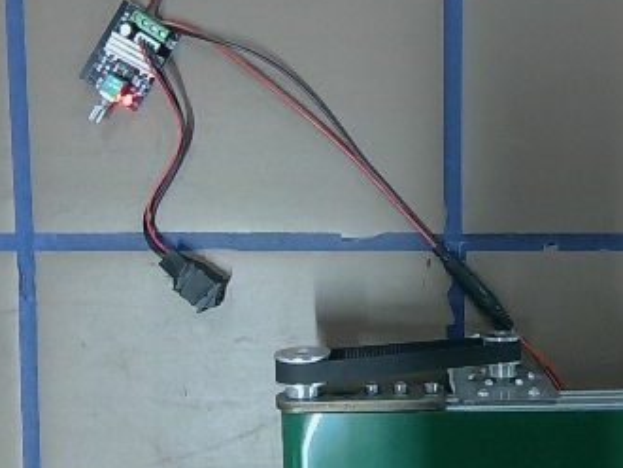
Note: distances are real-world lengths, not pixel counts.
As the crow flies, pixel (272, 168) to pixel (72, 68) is 123mm.
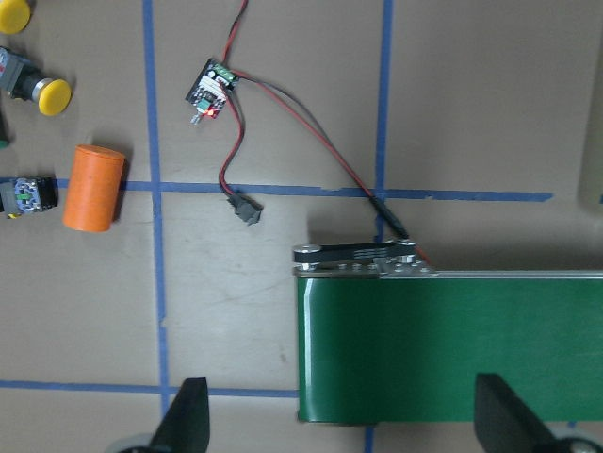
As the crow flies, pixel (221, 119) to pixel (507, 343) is 361mm.
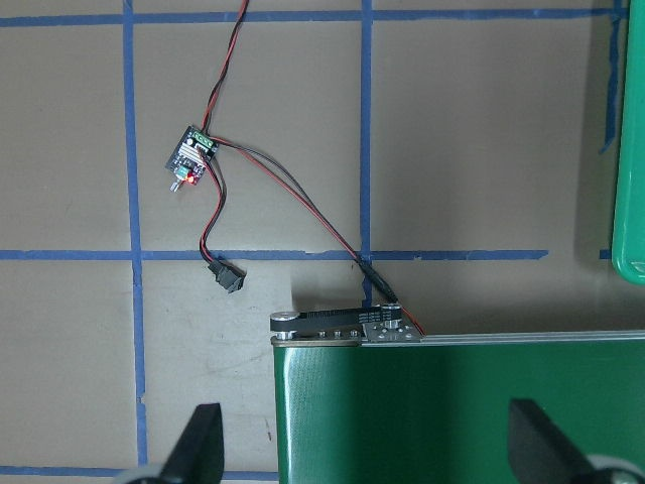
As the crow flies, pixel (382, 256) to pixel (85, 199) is 314mm.
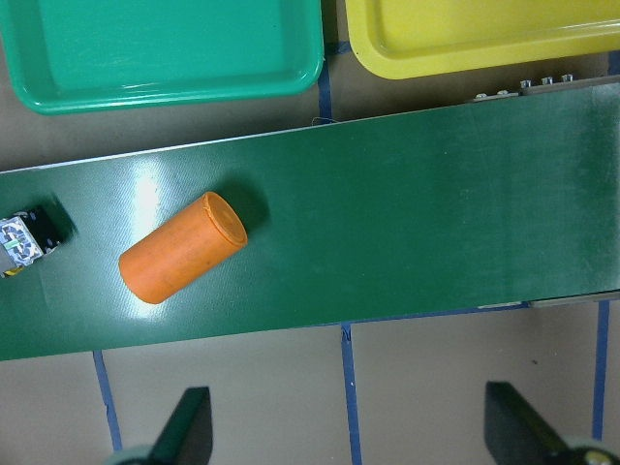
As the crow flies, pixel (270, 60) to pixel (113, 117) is 144mm.
